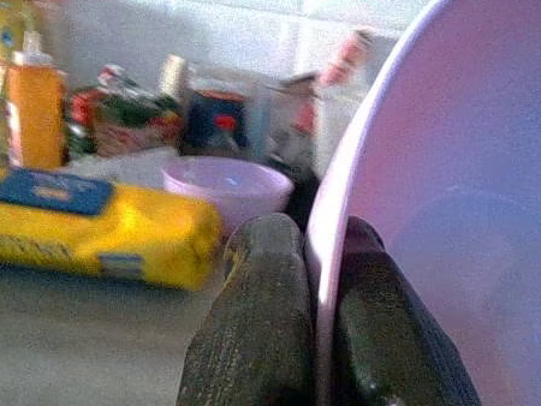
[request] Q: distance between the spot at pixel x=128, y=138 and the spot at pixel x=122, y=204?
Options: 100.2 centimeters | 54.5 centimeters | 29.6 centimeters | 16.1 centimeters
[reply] 16.1 centimeters
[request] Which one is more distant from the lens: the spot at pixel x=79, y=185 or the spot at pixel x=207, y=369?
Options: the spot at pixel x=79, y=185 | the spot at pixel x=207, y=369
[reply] the spot at pixel x=79, y=185
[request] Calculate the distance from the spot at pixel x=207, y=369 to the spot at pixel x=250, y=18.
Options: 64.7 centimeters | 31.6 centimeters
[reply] 64.7 centimeters
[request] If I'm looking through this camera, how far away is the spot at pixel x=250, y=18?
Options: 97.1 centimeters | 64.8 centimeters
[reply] 64.8 centimeters
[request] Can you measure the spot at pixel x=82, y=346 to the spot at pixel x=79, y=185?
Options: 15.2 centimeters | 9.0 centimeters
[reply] 15.2 centimeters
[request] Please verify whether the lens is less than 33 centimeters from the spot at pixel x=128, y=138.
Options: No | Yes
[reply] No
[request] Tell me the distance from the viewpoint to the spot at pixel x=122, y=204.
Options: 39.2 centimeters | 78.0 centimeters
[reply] 39.2 centimeters
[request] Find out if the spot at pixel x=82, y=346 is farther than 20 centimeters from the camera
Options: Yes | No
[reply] Yes
